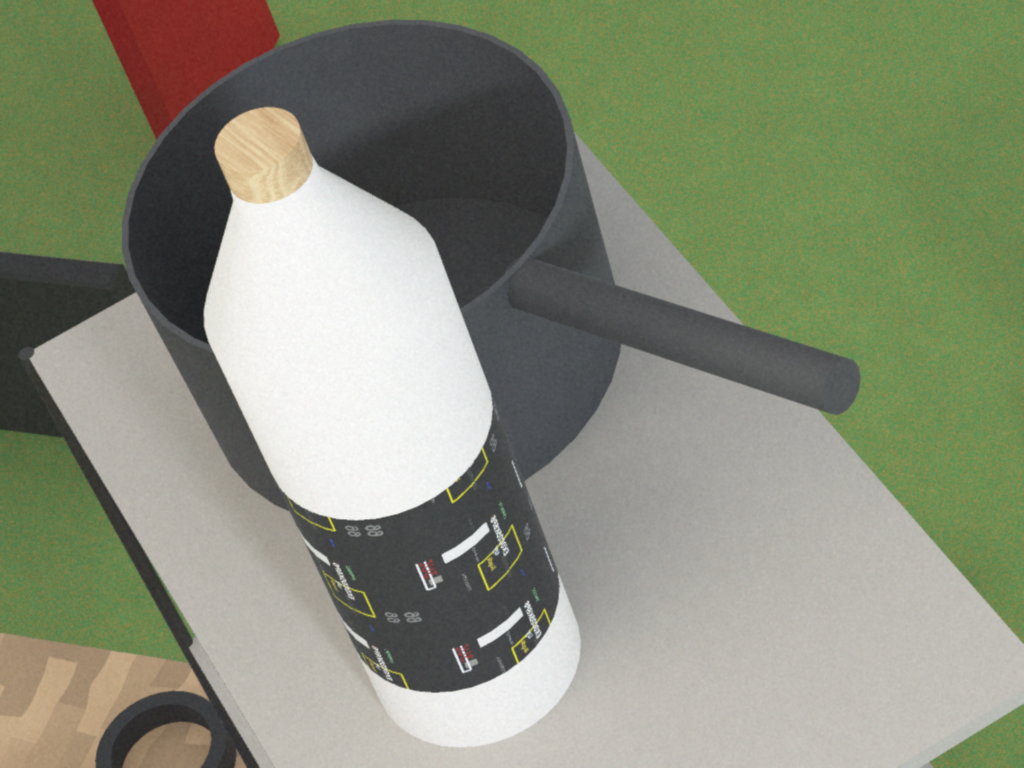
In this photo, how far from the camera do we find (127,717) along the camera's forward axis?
216.2 centimetres

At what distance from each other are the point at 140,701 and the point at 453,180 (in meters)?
0.882

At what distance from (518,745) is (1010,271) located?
2191 mm

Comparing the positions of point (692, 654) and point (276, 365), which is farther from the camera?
point (692, 654)

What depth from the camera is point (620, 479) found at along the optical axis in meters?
1.271

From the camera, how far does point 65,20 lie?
3963 millimetres

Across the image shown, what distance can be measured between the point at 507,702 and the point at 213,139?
310mm

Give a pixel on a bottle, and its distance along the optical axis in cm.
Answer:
(385, 442), 105.5 cm

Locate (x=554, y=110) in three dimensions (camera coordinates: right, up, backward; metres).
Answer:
(0.018, 0.118, -1.278)

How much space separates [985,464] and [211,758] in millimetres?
1256

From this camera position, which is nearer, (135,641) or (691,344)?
(691,344)

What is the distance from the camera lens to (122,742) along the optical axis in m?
2.162

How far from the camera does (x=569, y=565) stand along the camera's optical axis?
1.247 metres

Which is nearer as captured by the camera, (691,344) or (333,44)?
(691,344)

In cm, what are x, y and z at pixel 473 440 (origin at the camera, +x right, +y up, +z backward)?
(-1.4, -2.1, -108.7)

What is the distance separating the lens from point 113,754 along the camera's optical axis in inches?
84.62

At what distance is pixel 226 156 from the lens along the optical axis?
99.6cm

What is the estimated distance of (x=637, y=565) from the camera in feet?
4.065
